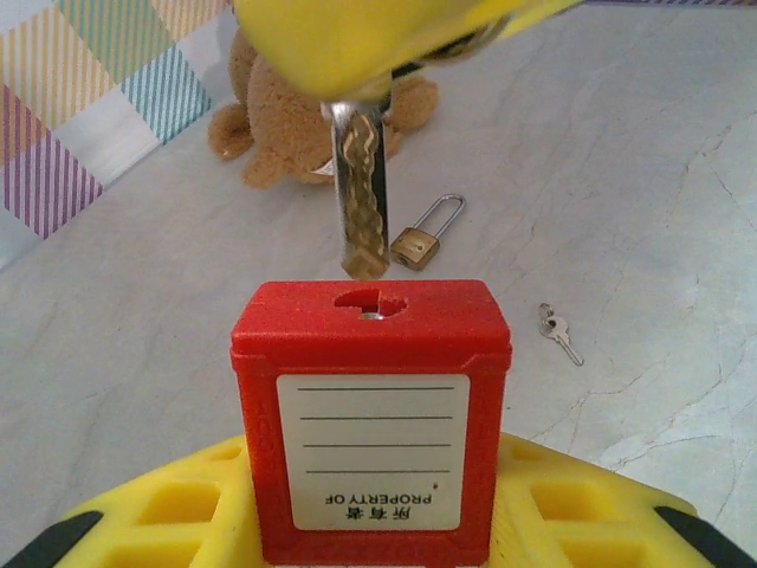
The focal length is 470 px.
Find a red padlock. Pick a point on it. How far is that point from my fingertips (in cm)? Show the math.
Where the fingertips would meet: at (375, 461), depth ≈ 9.3 cm
Red padlock: at (371, 381), depth ≈ 6.3 cm
Ahead = object depth - fingertip depth = 6.3 - 9.3 = -3.0 cm
Right of the fingertips ≈ -0.1 cm
Down from the fingertips ≈ -2.2 cm
Distance = √(ahead² + right² + down²) = √((-3.0)² + (-0.1)² + (-2.2)²) = 3.7 cm
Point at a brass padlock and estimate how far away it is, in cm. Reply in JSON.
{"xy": [414, 249], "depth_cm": 32.9}
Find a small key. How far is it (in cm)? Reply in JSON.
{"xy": [552, 328], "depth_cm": 27.4}
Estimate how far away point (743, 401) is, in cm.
22.3
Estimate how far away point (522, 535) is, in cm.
6.0
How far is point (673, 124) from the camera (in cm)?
34.6
